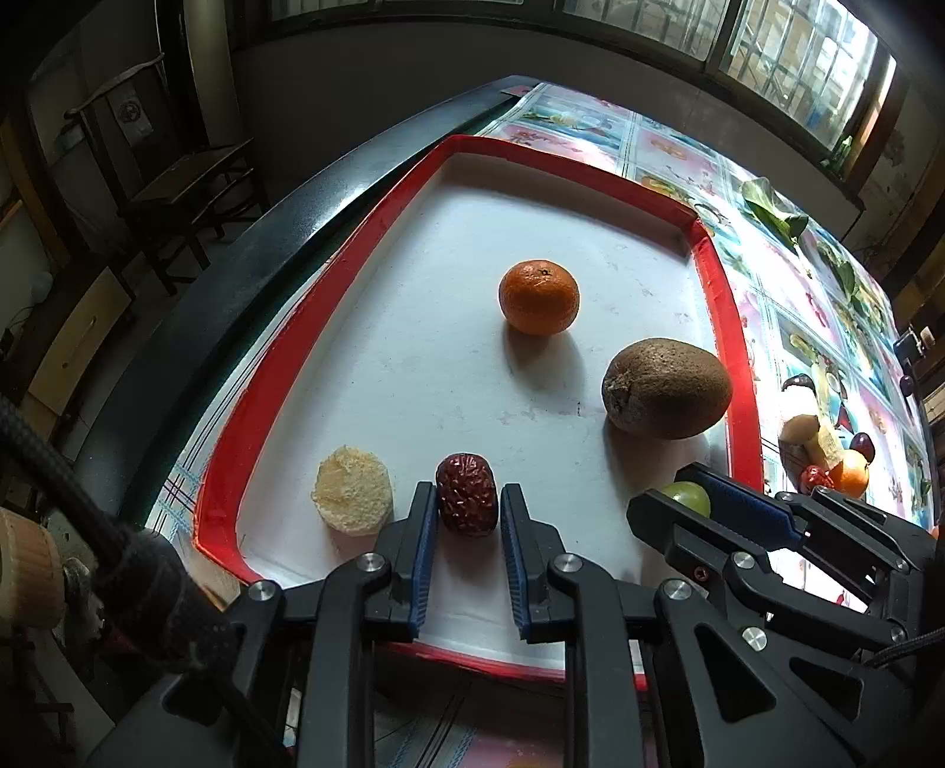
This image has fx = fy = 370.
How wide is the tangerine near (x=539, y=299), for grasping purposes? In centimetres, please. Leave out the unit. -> 3.5
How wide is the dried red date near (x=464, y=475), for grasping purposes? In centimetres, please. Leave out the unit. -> 1.8
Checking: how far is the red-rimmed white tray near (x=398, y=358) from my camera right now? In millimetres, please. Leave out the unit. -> 154
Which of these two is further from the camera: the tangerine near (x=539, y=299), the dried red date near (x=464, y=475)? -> tangerine
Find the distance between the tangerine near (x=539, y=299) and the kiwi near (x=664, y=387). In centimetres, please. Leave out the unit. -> 6.2
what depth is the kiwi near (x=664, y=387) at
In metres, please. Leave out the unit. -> 0.114
